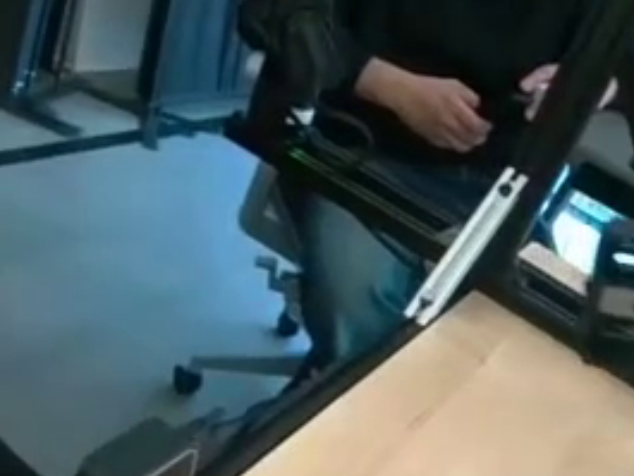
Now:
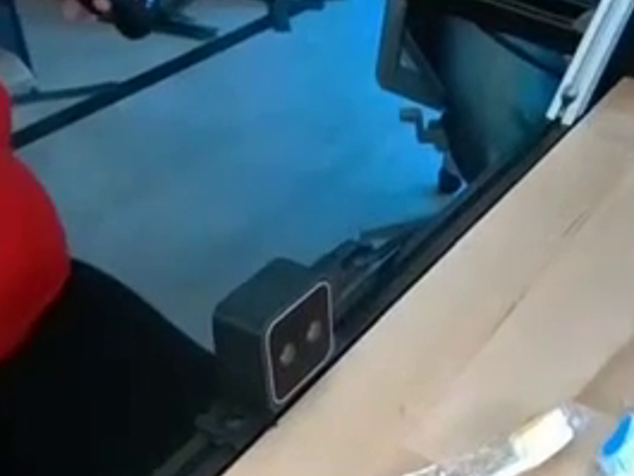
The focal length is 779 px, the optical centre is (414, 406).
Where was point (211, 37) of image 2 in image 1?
[74, 135]
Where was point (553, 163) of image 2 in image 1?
[405, 359]
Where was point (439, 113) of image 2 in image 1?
[294, 267]
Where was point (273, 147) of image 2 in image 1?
[119, 257]
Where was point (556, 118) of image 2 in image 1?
[412, 317]
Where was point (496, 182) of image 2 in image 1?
[352, 367]
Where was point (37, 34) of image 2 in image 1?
out of view
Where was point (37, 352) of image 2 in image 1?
out of view
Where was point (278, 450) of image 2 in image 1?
out of view
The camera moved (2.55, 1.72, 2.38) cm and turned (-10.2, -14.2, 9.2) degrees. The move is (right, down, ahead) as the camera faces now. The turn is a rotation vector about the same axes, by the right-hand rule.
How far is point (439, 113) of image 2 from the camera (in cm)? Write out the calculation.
In image 1: (294, 267)
Lens distortion: small
With the camera's turn undone = (294, 267) rotated by (10.2, 14.2, -9.2) degrees = (454, 126)
Disparity in x = 454 − 439 = 15 px
Pixels from centre = 454 − 414 = 40 px
Depth = (focal length × move right − pixels from centre × move ahead) / disparity = (779 × 2.55 − 40 × 2.38) / 15 = (1986.45 − 95.2) / 15 = 1891.25 / 15 = 126.1 cm
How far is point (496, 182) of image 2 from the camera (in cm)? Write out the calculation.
In image 1: (352, 367)
Lens distortion: small
With the camera's turn undone = (352, 367) rotated by (10.2, 14.2, -9.2) degrees = (530, 219)
Disparity in y = 219 − 182 = 37 px
Pixels from centre = 219 − 406 = -187 px
Depth = (focal length × move down − pixels from centre × move ahead) / disparity = (779 × 1.72 − (-187) × 2.38) / 37 = (1339.88 − (-445.06)) / 37 = 1784.94 / 37 = 48.2 cm
